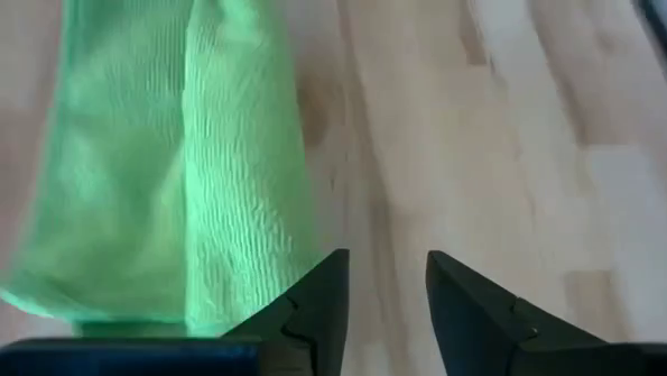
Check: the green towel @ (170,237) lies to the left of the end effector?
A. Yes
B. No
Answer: A
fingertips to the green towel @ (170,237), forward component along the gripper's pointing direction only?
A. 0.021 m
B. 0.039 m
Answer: B
